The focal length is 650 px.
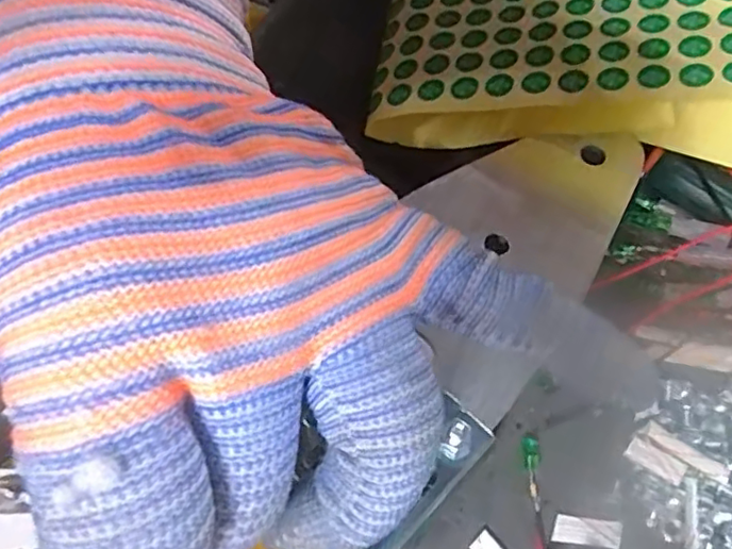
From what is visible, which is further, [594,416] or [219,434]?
[594,416]

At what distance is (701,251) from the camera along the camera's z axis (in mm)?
202

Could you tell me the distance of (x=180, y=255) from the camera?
10.0cm

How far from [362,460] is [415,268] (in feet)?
0.122

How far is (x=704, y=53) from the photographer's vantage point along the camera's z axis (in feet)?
0.623

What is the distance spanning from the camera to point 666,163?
0.211m

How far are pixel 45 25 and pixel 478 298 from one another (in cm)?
9.5

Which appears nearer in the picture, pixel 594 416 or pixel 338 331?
pixel 338 331

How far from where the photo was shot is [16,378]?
9.4 cm

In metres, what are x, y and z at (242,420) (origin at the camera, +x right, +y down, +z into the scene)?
(-0.020, 0.023, 0.107)

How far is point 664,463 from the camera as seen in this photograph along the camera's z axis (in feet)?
0.588

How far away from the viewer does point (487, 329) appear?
0.132 meters

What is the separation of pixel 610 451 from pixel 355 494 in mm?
100

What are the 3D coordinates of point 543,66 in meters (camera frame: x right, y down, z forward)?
(0.059, -0.069, 0.207)

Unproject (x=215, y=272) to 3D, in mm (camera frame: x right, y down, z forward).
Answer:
(-23, 0, 103)

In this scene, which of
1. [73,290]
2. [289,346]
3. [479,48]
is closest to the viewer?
[73,290]

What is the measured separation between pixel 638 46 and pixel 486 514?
0.499 ft

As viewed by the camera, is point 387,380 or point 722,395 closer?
point 387,380

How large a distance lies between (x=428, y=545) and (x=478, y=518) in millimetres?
16

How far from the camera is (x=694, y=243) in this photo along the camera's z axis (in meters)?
0.203

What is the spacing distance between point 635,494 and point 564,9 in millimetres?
161

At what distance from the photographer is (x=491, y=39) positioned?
0.224m

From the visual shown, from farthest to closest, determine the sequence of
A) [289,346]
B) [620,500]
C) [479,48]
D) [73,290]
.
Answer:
1. [479,48]
2. [620,500]
3. [289,346]
4. [73,290]
